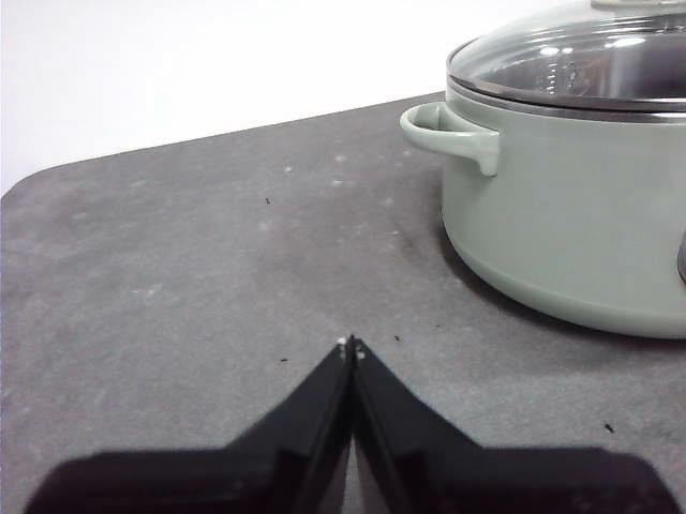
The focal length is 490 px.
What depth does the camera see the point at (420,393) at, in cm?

26.7 cm

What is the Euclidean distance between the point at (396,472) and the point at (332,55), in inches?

28.4 in

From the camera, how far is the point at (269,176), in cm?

55.9 cm

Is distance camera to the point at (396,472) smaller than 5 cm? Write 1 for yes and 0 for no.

0

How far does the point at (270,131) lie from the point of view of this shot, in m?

0.701 m

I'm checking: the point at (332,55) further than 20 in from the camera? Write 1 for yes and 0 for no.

1

